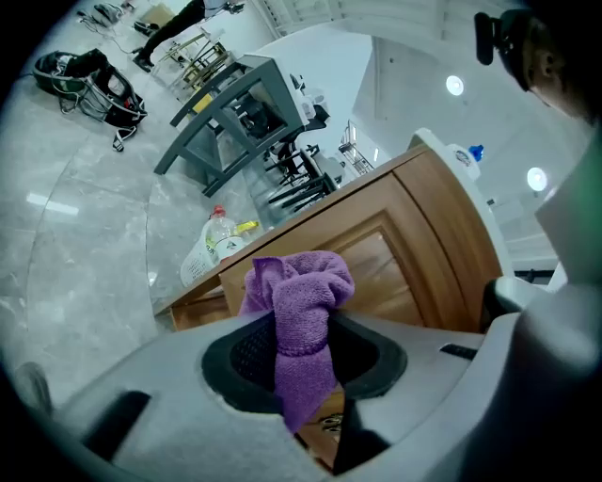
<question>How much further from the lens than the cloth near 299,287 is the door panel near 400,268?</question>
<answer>Depth difference is 5.3 cm.</answer>
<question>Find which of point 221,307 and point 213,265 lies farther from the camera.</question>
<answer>Point 221,307 is the more distant one.</answer>
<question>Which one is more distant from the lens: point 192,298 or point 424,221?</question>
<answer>Point 192,298 lies farther out.</answer>
